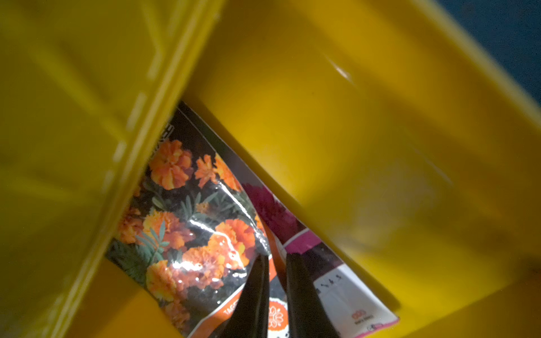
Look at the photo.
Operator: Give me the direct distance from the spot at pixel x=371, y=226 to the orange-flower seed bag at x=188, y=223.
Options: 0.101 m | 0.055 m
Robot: 0.101 m
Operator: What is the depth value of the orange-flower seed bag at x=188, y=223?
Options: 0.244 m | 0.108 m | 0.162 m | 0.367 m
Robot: 0.108 m
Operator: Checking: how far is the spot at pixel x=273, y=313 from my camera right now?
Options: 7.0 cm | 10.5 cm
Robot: 10.5 cm
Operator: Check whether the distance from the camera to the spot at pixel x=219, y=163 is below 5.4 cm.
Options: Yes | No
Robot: No
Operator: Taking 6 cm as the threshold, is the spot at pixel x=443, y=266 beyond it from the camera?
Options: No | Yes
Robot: Yes
